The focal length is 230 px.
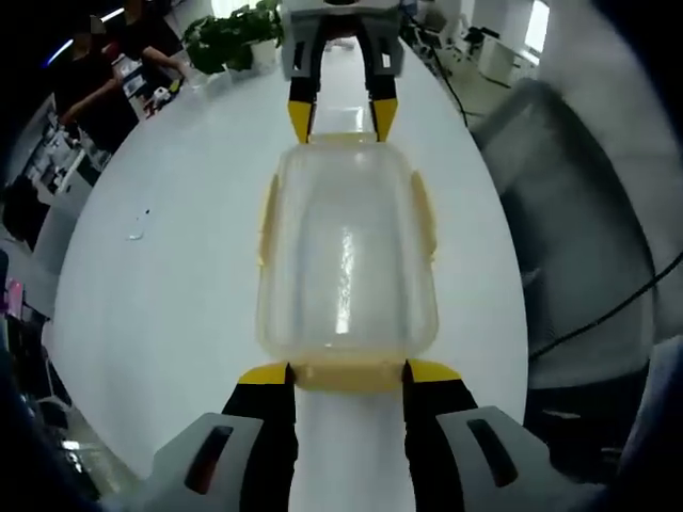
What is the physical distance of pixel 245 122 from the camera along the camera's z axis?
368mm

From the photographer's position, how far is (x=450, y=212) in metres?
0.26

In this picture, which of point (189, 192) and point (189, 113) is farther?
point (189, 113)

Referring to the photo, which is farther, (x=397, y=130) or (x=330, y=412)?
(x=397, y=130)

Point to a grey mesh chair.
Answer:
(598, 213)

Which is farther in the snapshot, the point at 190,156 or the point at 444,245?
the point at 190,156

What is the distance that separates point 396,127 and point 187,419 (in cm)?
52.7

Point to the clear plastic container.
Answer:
[347,256]

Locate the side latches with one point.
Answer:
(425, 219)

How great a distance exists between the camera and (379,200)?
0.761ft

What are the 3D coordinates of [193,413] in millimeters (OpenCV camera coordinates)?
(-181, 185, 172)

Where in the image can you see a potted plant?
(229, 28)

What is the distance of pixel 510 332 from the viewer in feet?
0.65

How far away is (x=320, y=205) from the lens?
23.1 cm

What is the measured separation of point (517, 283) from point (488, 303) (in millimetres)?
55

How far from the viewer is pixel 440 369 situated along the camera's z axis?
0.286 feet

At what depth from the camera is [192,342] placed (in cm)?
20.8

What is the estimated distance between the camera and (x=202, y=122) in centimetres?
39.9

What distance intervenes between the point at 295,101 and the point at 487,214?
26.4cm

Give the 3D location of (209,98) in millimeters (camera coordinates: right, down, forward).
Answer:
(-417, -481, 465)

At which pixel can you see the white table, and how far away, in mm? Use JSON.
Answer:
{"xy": [160, 267], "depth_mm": 248}

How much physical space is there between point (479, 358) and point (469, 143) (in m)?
0.34
